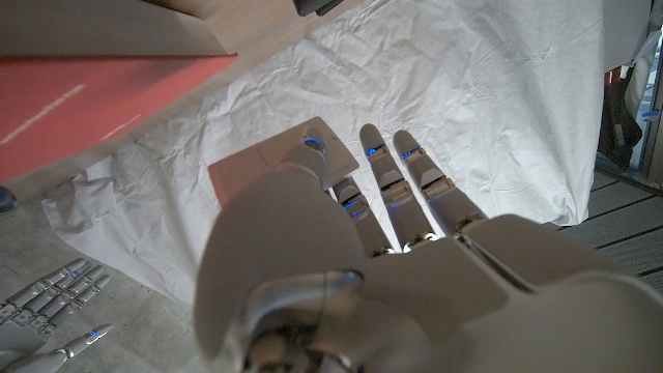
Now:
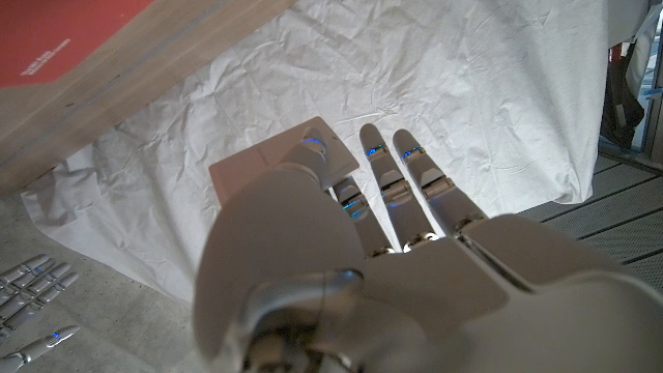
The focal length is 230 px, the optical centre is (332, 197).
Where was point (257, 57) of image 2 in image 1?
[272, 81]
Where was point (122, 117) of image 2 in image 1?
[141, 132]
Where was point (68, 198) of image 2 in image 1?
[86, 206]
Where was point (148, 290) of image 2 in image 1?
[156, 294]
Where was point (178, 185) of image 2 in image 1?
[191, 197]
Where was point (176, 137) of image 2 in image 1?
[192, 152]
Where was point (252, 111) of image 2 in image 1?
[265, 130]
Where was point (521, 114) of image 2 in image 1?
[521, 140]
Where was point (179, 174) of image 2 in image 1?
[193, 186]
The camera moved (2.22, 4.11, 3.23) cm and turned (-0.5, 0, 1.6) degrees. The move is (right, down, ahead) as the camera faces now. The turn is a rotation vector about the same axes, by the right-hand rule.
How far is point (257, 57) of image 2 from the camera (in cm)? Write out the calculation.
Match in image 1: (272, 81)
Lens distortion: small, but non-square pixels can throw off triangulation
Depth ≈ 60.8 cm
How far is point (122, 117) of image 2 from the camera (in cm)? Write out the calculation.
Match in image 1: (141, 132)
Lens distortion: small
Corrected for the turn = (141, 132) rotated by (0.5, 0, -1.6) degrees = (139, 135)
Disparity in y = 135 − 117 = 18 px
Pixels from centre = 135 − 197 = -62 px
Depth = (focal length × move down − pixels from centre × move ahead) ÷ disparity = (230 × 4.11 − (-62) × 3.23) ÷ 18 = (945.3 − (-200.26)) ÷ 18 = 1145.56 ÷ 18 = 63.6 cm
